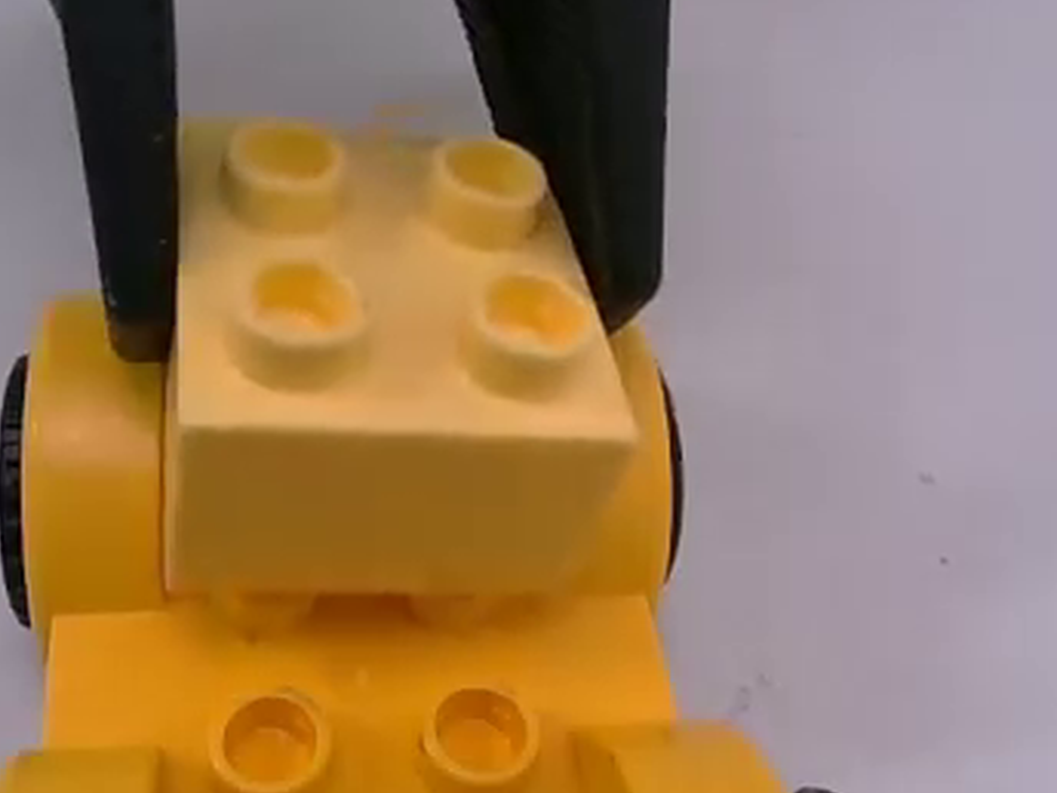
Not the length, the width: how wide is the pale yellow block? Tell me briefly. Around 3.2 cm across.
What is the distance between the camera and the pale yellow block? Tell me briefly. Roughly 8.4 cm from the viewpoint.
